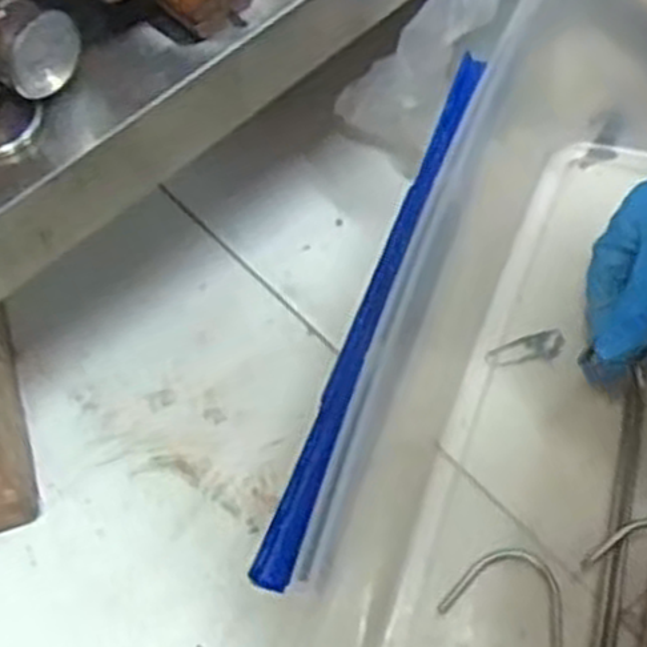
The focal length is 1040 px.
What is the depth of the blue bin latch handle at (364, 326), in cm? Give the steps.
Opposite edges: (468, 53), (266, 588)
True size ≈ 23.8 cm
Size in the image = √((468 - 266)² + (588 - 53)²) = 572 px
Distance from the camera = focal length × true size / size in the image = 1040 × 23.8 / 572 = 43.3 cm
